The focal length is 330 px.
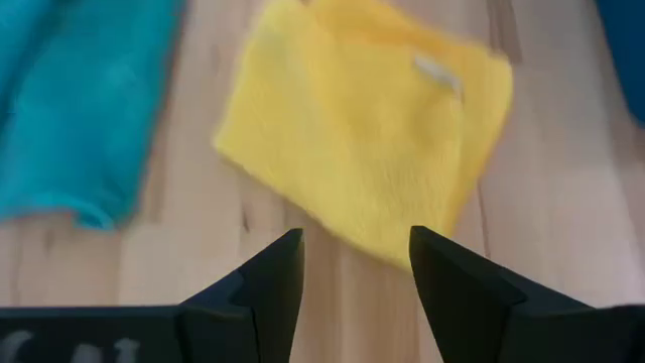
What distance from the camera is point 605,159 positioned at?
0.211m

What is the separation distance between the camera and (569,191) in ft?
0.675

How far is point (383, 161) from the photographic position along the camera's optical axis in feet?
0.664

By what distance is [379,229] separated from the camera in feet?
0.637

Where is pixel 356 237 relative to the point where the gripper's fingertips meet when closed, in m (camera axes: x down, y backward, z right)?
(0.012, -0.082, 0.008)

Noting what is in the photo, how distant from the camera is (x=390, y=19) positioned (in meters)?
0.226

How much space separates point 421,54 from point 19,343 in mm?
229

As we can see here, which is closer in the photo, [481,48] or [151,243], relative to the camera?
[151,243]

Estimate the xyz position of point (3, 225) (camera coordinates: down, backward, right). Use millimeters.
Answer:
(25, -197, -196)

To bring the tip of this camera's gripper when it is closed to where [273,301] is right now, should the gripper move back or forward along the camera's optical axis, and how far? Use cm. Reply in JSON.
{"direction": "back", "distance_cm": 4.1}

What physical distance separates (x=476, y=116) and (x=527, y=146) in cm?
4.3

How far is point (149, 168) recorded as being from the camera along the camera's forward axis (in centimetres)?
20.6

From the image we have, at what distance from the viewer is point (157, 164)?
8.15 inches

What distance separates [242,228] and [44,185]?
10.6 cm

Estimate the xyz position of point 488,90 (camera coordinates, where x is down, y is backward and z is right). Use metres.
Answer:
(-0.060, -0.205, 0.103)

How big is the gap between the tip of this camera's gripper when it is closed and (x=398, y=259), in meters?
0.090

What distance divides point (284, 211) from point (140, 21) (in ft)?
0.535

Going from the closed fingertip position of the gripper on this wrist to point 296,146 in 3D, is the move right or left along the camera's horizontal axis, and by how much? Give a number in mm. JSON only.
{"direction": "left", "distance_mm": 28}

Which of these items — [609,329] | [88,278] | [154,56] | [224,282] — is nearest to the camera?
[609,329]

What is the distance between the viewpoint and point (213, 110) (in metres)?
0.216

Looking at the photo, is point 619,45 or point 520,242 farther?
point 619,45

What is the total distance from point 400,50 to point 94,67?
206 mm

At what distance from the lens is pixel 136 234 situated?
19.6cm

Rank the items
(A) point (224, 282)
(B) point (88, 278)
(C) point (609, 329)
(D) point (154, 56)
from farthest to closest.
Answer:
(D) point (154, 56), (B) point (88, 278), (A) point (224, 282), (C) point (609, 329)

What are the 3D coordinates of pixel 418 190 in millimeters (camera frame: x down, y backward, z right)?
(3, -195, 56)

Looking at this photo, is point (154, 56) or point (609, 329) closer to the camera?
point (609, 329)

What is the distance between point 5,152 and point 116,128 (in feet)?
0.212
